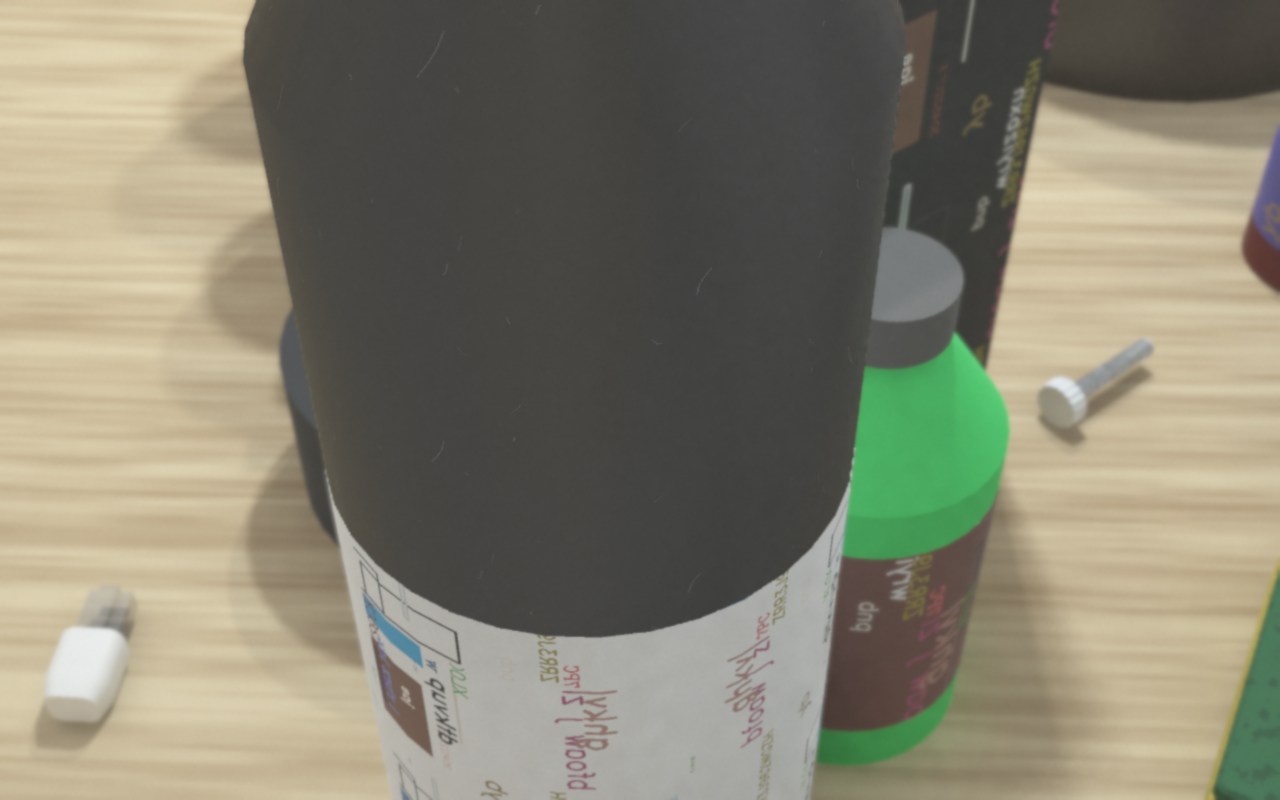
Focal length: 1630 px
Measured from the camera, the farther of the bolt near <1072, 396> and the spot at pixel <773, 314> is the bolt near <1072, 396>.
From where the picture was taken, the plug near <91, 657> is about 41 centimetres away.
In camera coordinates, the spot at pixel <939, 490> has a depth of 34 centimetres.
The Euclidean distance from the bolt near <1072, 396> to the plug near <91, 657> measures 28 centimetres.
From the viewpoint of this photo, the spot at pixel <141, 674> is 43 centimetres away.
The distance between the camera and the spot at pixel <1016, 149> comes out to 42 centimetres.
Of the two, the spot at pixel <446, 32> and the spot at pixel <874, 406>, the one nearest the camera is the spot at pixel <446, 32>.
